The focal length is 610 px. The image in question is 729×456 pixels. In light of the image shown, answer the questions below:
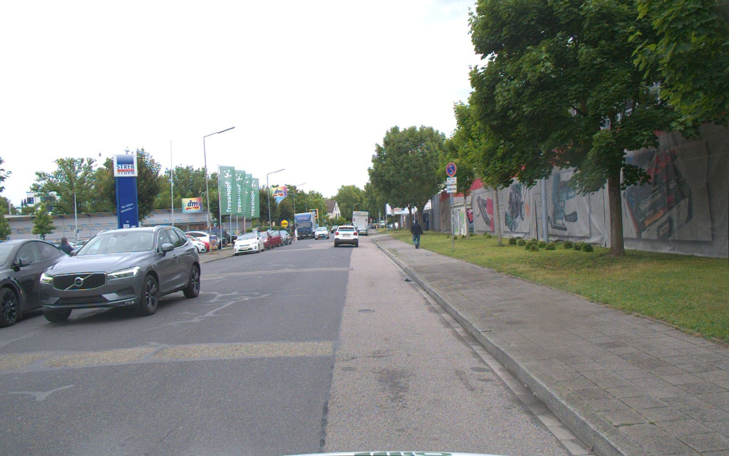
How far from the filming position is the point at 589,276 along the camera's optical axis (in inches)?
508

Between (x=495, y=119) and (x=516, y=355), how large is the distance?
1104 cm

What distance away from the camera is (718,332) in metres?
6.68

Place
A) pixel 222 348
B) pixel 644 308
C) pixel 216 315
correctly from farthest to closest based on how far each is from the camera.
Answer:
pixel 216 315 > pixel 644 308 > pixel 222 348

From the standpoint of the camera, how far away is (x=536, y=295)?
36.1 ft

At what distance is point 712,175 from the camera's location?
1552 cm

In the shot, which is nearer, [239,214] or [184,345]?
[184,345]

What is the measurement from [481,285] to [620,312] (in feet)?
16.4

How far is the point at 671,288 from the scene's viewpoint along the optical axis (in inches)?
394

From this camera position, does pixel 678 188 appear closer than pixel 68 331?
No

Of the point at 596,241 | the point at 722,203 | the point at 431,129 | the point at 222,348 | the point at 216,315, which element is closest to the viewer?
the point at 222,348

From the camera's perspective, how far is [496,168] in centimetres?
1683

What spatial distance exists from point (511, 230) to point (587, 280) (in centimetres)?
2408

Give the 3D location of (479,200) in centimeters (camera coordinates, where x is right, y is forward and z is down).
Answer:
(794, 4468, -167)

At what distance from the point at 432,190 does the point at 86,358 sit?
5333 centimetres

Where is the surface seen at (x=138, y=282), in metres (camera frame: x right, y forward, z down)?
(-4.18, 11.03, 1.00)

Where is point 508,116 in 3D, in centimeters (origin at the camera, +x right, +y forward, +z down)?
(367, 1628, -271)

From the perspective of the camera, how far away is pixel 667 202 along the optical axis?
17.8m

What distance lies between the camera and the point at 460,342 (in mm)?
8239

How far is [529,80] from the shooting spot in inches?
576

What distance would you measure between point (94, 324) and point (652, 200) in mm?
15768

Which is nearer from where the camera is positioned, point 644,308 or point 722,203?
point 644,308

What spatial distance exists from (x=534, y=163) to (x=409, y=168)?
4158cm
